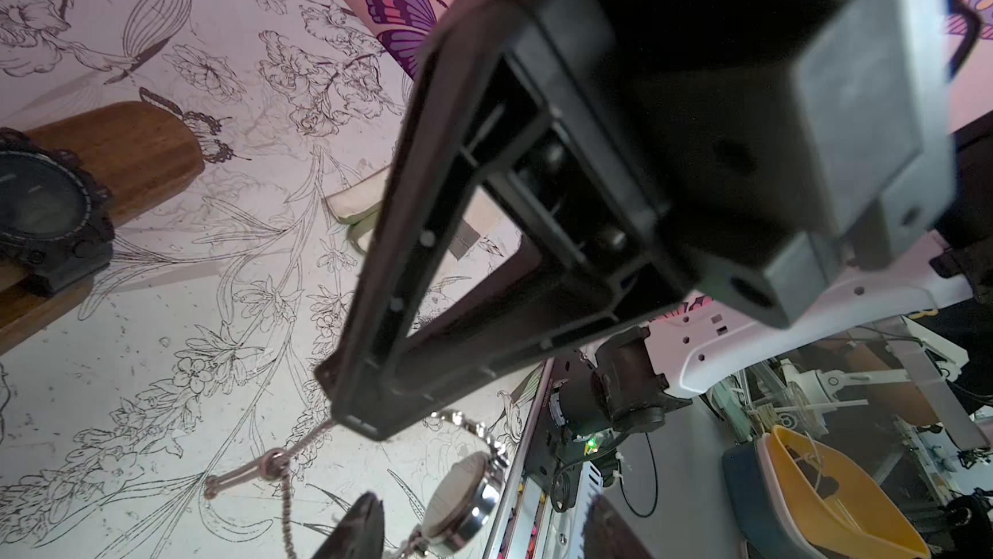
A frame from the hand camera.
To get the black watch more centred, should the arm rotate the camera a bit left? -> Yes.
To move the black watch toward the middle of the image, do I slide it right or left? -> Right.
